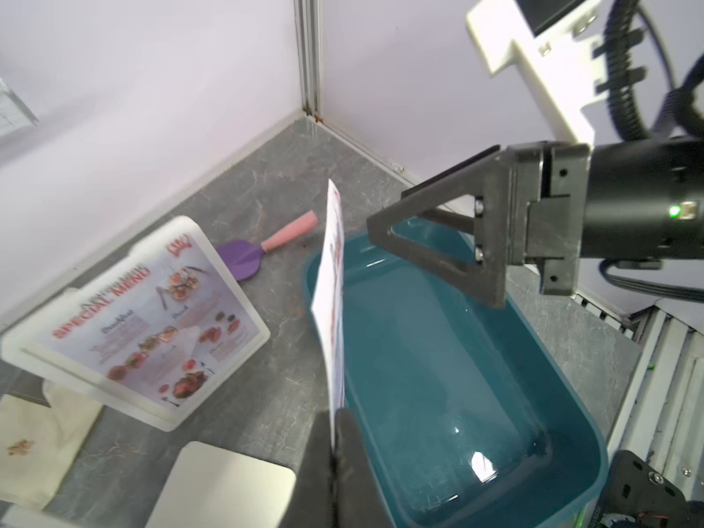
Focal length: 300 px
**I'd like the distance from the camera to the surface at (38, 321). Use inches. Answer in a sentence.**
From where the picture was taken, the surface at (38, 321) is about 8.3 in away.

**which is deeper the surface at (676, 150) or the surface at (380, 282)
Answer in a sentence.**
As for the surface at (676, 150) and the surface at (380, 282), the farther away is the surface at (380, 282).

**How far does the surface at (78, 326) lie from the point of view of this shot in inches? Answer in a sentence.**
The picture puts the surface at (78, 326) at a depth of 9.1 in.

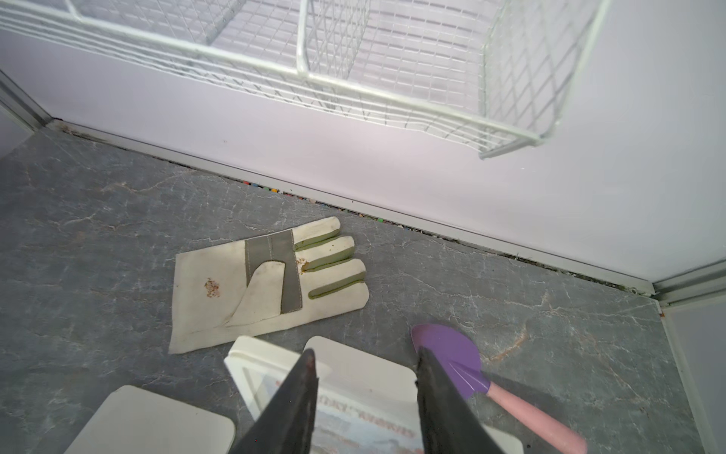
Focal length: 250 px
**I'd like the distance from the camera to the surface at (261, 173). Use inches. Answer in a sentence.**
From where the picture was taken, the surface at (261, 173) is about 17.2 in away.

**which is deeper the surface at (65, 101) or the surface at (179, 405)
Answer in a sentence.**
As for the surface at (65, 101) and the surface at (179, 405), the farther away is the surface at (65, 101).

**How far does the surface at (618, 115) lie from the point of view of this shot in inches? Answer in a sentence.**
The picture puts the surface at (618, 115) at a depth of 9.7 in.

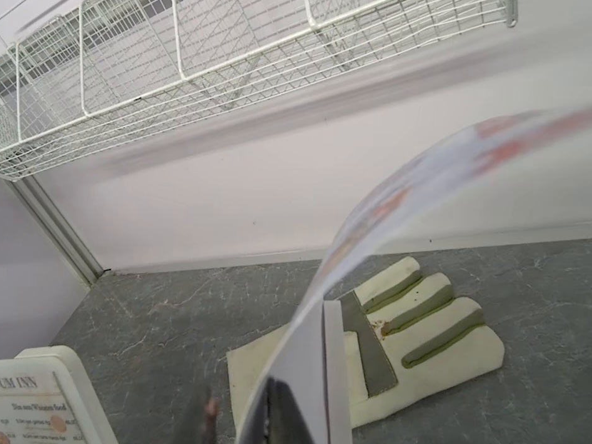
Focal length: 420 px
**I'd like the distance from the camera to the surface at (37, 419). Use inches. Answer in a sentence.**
From where the picture was taken, the surface at (37, 419) is about 11.7 in away.

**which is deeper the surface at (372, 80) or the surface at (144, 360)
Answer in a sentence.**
As for the surface at (372, 80) and the surface at (144, 360), the farther away is the surface at (144, 360).

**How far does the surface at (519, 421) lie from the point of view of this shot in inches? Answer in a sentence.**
The picture puts the surface at (519, 421) at a depth of 14.2 in.

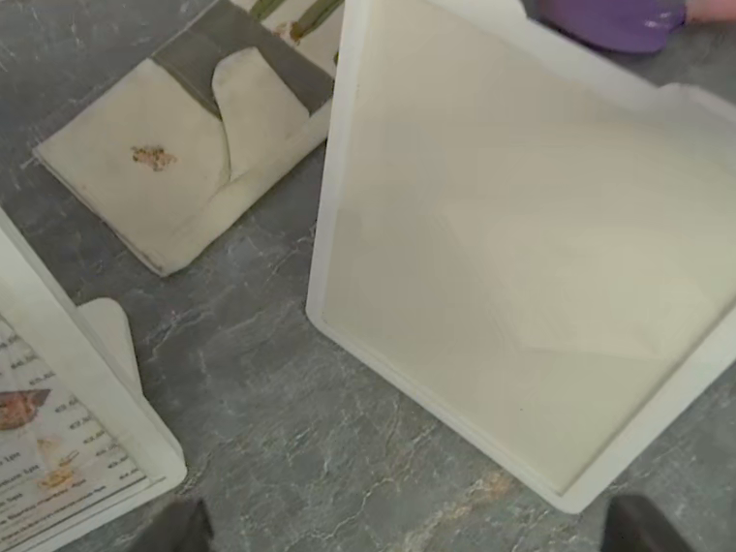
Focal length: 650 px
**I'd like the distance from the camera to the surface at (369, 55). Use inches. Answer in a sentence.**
From where the picture was taken, the surface at (369, 55) is about 9.0 in away.

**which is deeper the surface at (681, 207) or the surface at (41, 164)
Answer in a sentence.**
As for the surface at (681, 207) and the surface at (41, 164), the farther away is the surface at (41, 164).

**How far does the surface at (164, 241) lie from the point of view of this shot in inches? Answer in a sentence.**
The picture puts the surface at (164, 241) at a depth of 15.6 in.

